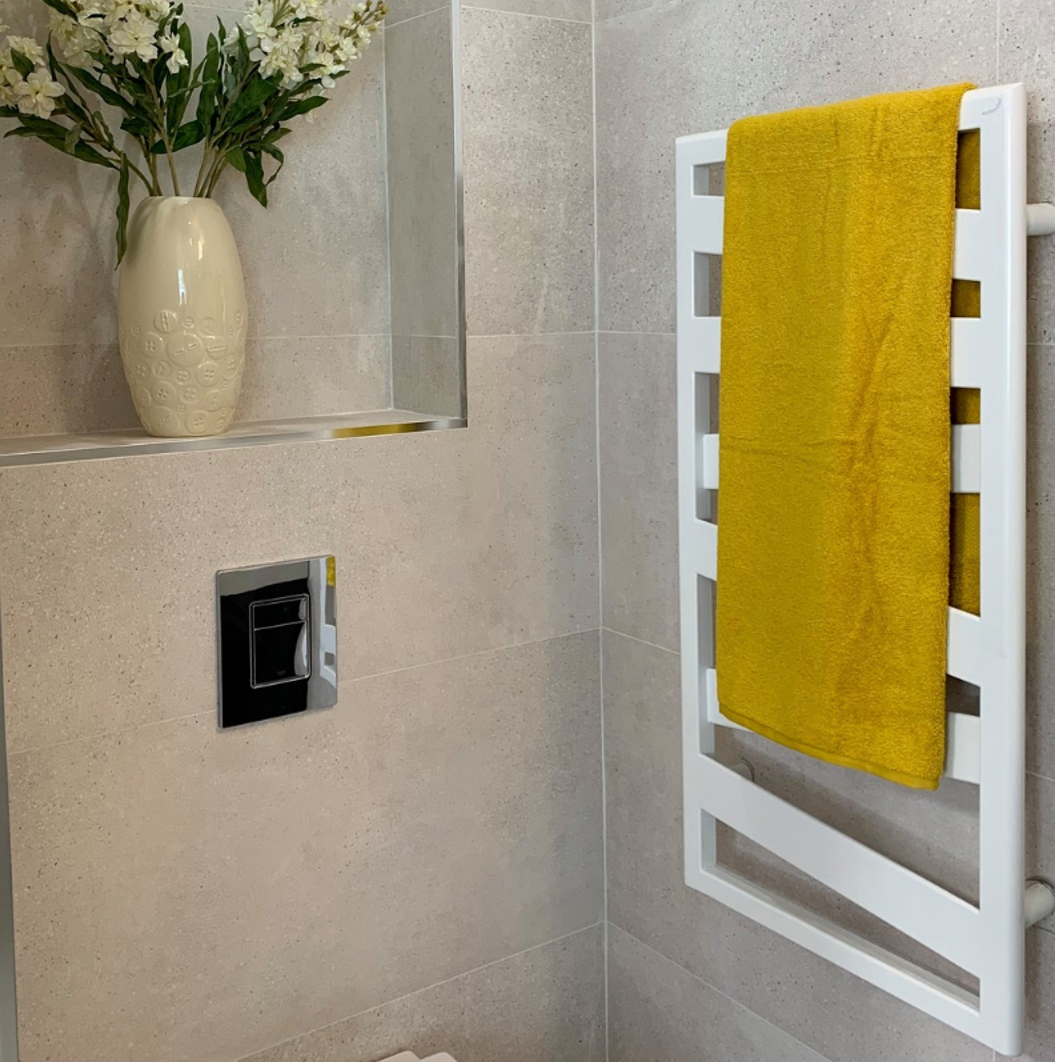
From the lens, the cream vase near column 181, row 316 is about 214 centimetres away.
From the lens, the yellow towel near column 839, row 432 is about 195 centimetres away.
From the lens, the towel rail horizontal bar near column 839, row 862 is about 207 centimetres away.
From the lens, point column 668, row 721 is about 243 centimetres away.
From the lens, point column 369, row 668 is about 232 centimetres away.
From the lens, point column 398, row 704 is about 235 centimetres away.
